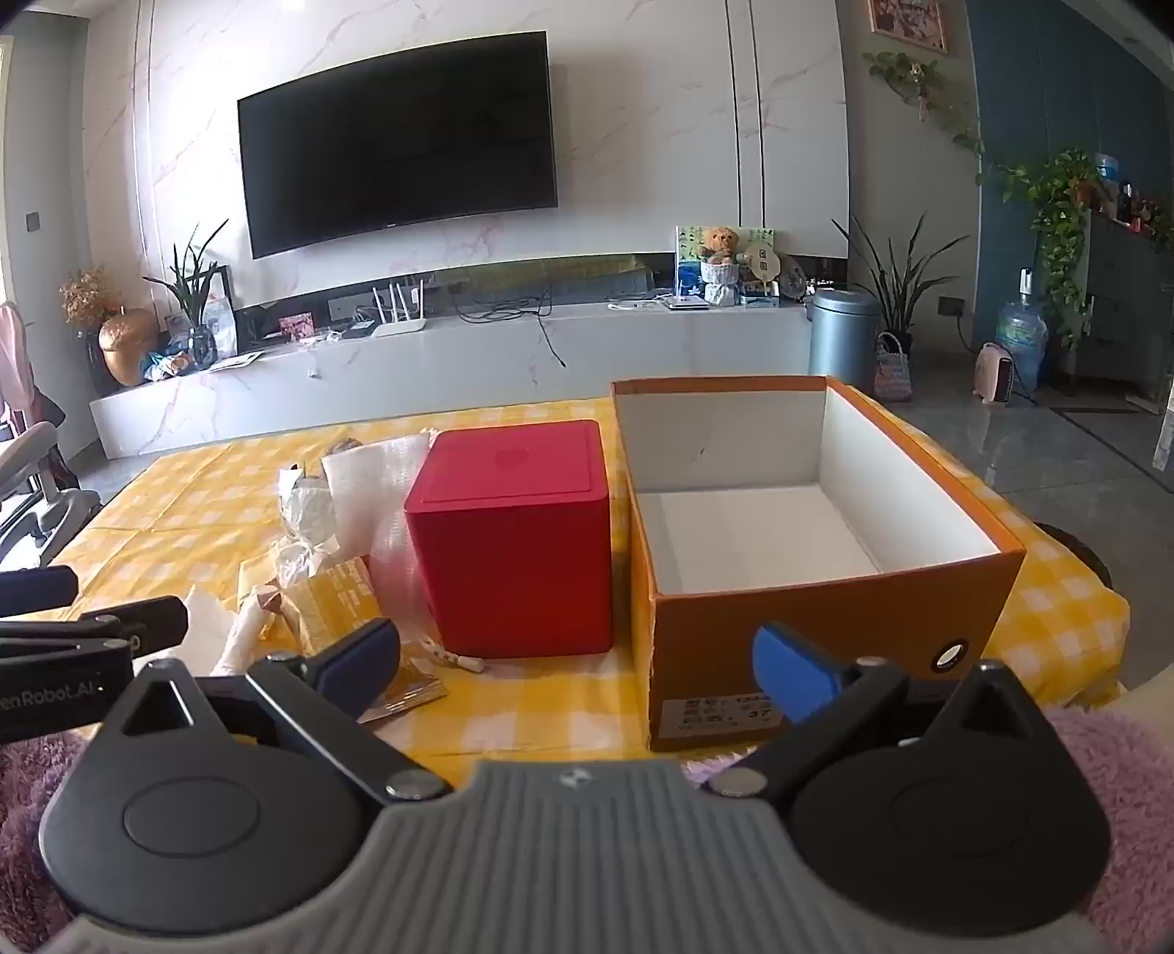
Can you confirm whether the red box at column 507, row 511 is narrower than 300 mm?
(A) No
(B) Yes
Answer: (B) Yes
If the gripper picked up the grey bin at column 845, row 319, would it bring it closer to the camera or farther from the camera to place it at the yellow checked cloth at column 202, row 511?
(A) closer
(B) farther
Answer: (A) closer
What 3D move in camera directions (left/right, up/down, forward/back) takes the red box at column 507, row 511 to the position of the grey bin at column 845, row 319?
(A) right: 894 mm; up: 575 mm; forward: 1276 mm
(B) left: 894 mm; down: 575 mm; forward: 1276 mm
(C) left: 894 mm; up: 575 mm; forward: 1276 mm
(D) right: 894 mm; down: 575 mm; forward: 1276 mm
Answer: (A) right: 894 mm; up: 575 mm; forward: 1276 mm
